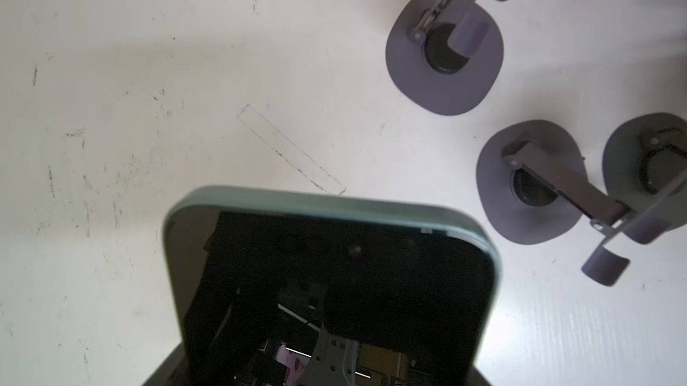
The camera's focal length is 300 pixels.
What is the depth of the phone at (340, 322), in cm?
6.8
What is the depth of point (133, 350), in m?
0.209
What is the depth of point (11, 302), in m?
0.206
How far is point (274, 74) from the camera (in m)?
0.216
